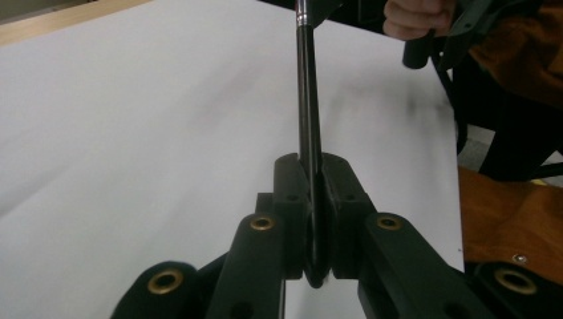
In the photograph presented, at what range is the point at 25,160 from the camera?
21.5 centimetres

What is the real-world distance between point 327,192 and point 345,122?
0.773 feet

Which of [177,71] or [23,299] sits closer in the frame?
[23,299]

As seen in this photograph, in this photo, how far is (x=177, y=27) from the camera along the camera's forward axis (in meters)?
0.421

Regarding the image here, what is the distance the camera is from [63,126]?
0.245 metres

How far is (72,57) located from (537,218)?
524mm

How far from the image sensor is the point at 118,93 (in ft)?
0.949

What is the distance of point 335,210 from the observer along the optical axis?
0.078 meters

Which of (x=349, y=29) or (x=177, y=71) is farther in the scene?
(x=349, y=29)

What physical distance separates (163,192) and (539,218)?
0.355m

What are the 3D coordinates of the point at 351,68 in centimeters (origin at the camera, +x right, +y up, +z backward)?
(9.8, 12.9, -40.8)

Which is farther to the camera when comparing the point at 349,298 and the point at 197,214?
the point at 197,214

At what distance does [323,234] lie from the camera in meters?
0.087

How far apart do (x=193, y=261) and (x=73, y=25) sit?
38.2cm

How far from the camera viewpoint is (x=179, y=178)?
0.738ft

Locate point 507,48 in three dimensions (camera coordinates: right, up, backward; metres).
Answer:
(0.233, 0.115, -0.295)

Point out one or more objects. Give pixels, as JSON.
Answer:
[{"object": "brush", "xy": [307, 120]}]

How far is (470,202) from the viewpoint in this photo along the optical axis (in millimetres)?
330
